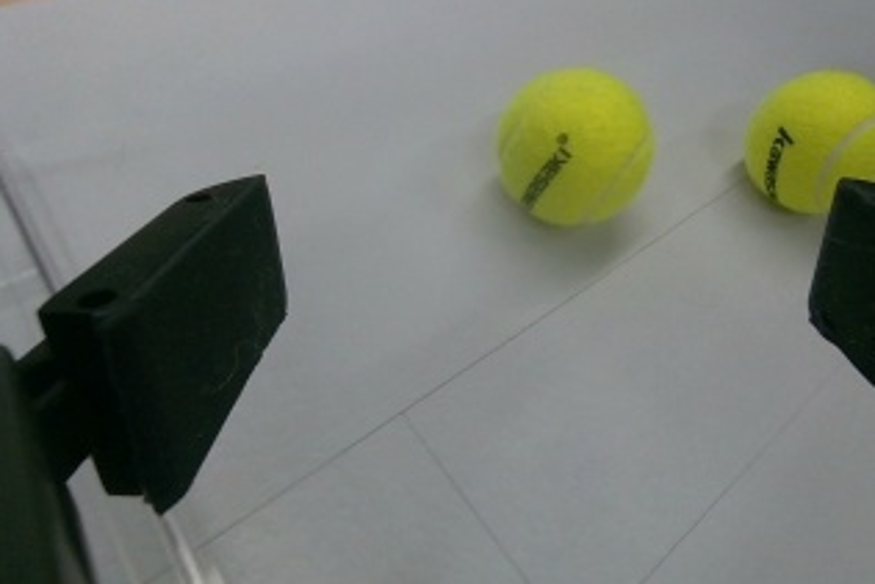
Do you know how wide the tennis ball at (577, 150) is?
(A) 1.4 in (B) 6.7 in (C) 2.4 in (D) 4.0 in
(C) 2.4 in
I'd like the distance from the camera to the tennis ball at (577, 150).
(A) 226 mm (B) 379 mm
(A) 226 mm
